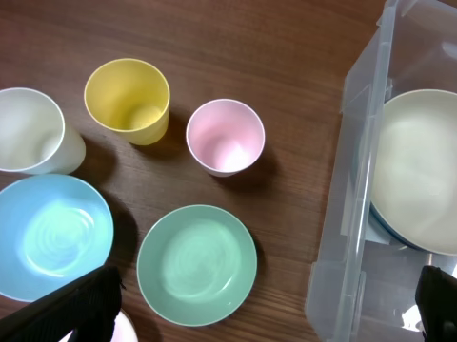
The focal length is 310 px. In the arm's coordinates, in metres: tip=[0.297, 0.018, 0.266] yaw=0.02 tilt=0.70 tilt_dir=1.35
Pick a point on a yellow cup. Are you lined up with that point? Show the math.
Yellow cup: at (128, 94)
Where the gripper would land, going straight down: (224, 250)
Gap right in the picture: about -0.116 m
Gap up in the picture: about 0.170 m
Picture right, in the arm's axes = (cos(yaw), sin(yaw)) = (cos(0.02), sin(0.02)) = (1.000, 0.020)
Picture up, in the arm's axes = (-sin(yaw), cos(yaw)) = (-0.020, 1.000)
Move = gap right * picture right + gap up * picture up = -0.116 * (1.000, 0.020) + 0.170 * (-0.020, 1.000) = (-0.119, 0.168) m
New position = tip + move = (0.297, 0.018) + (-0.119, 0.168) = (0.178, 0.186) m
Distance to move = sqrt((-0.119)^2 + 0.168^2) = 0.206 m
Lined up (within 0.02 m)? 0.206 >= 0.02, so no
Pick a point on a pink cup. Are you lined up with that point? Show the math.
Pink cup: at (225, 131)
Where the gripper would land, going straight down: (224, 250)
Gap right in the picture: about -0.005 m
Gap up in the picture: about 0.140 m
Picture right, in the arm's axes = (cos(yaw), sin(yaw)) = (cos(0.02), sin(0.02)) = (1.000, 0.020)
Picture up, in the arm's axes = (-sin(yaw), cos(yaw)) = (-0.020, 1.000)
Move = gap right * picture right + gap up * picture up = -0.005 * (1.000, 0.020) + 0.140 * (-0.020, 1.000) = (-0.008, 0.140) m
New position = tip + move = (0.297, 0.018) + (-0.008, 0.140) = (0.289, 0.158) m
Distance to move = sqrt((-0.008)^2 + 0.140^2) = 0.140 m
Lined up (within 0.02 m)? 0.140 >= 0.02, so no
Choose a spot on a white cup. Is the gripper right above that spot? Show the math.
White cup: at (24, 141)
Where the gripper would land, going straight down: (224, 250)
Gap right in the picture: about -0.214 m
Gap up in the picture: about 0.110 m
Picture right, in the arm's axes = (cos(yaw), sin(yaw)) = (cos(0.02), sin(0.02)) = (1.000, 0.020)
Picture up, in the arm's axes = (-sin(yaw), cos(yaw)) = (-0.020, 1.000)
Move = gap right * picture right + gap up * picture up = -0.214 * (1.000, 0.020) + 0.110 * (-0.020, 1.000) = (-0.216, 0.106) m
New position = tip + move = (0.297, 0.018) + (-0.216, 0.106) = (0.081, 0.124) m
Distance to move = sqrt((-0.216)^2 + 0.106^2) = 0.241 m
Lined up (within 0.02 m)? 0.241 >= 0.02, so no
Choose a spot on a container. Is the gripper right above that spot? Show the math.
Container: at (436, 48)
Where the gripper would land, going straight down: (224, 250)
Gap right in the picture: about 0.244 m
Gap up in the picture: about 0.243 m
Picture right, in the arm's axes = (cos(yaw), sin(yaw)) = (cos(0.02), sin(0.02)) = (1.000, 0.020)
Picture up, in the arm's axes = (-sin(yaw), cos(yaw)) = (-0.020, 1.000)
Move = gap right * picture right + gap up * picture up = 0.244 * (1.000, 0.020) + 0.243 * (-0.020, 1.000) = (0.239, 0.248) m
New position = tip + move = (0.297, 0.018) + (0.239, 0.248) = (0.536, 0.266) m
Distance to move = sqrt(0.239^2 + 0.248^2) = 0.344 m
Lined up (within 0.02 m)? 0.344 >= 0.02, so no
